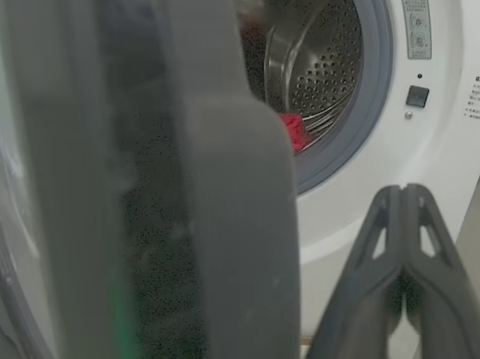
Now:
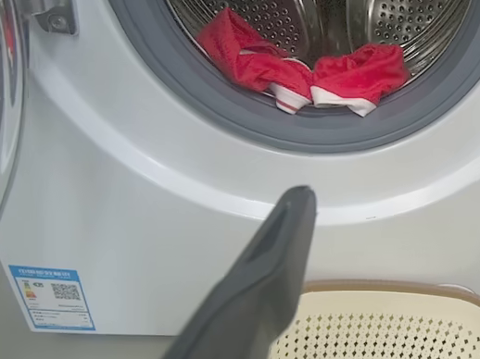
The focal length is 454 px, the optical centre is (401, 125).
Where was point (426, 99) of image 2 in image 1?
[314, 163]
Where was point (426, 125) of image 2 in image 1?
[315, 186]
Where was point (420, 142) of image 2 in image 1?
[310, 201]
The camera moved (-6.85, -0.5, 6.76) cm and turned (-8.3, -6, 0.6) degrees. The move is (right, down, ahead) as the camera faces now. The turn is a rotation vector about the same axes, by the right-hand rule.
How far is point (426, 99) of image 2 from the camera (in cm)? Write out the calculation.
Match in image 1: (314, 163)
Lens distortion: small
Without the rotation = (314, 163) rotated by (8.3, 6, -0.6) degrees = (363, 98)
Disparity in x = 363 - 426 = -63 px
Pixels from centre = 363 - 401 = -38 px
Depth = (focal length · move right - pixels from centre · move ahead) / disparity = (454 · (-6.85) - (-38) · 6.76) / (-63) = (-3109.9 - (-256.88)) / (-63) = -2853.02 / (-63) = 45.3 cm
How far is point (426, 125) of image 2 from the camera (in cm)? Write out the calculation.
Match in image 1: (315, 186)
Lens distortion: small
Without the rotation = (315, 186) rotated by (8.3, 6, -0.6) degrees = (364, 120)
Disparity in x = 364 - 426 = -62 px
Pixels from centre = 364 - 401 = -37 px
Depth = (focal length · move right - pixels from centre · move ahead) / disparity = (454 · (-6.85) - (-37) · 6.76) / (-62) = (-3109.9 - (-250.12)) / (-62) = -2859.78 / (-62) = 46.1 cm
